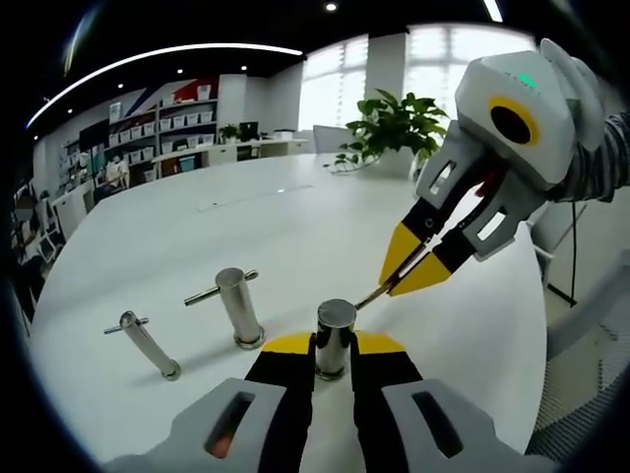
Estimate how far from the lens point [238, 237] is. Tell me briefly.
Its depth is about 0.29 m.

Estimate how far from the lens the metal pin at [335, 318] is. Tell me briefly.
Its depth is about 0.10 m.

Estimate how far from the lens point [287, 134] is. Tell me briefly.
Its depth is about 3.09 m.

